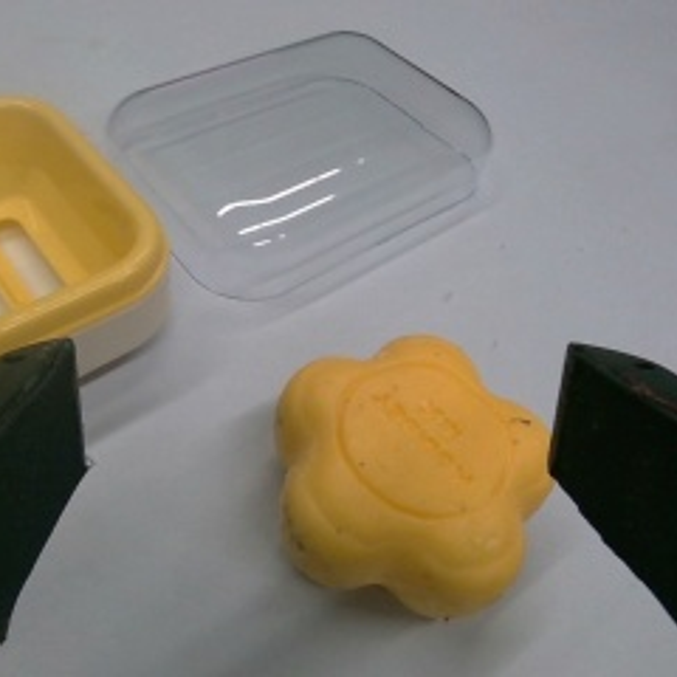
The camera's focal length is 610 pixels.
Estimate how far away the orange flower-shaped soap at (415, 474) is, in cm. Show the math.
Real size ≈ 6.3 cm
Endpoints: (407, 336), (424, 615)
Size in the image = √((424 - 407)² + (615 - 336)²) = 280 px
Depth = focal length · real size / size in the image = 610 · 6.3 / 280 = 13.7 cm
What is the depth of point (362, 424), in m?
0.132
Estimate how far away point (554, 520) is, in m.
0.159
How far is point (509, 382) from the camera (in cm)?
18.4
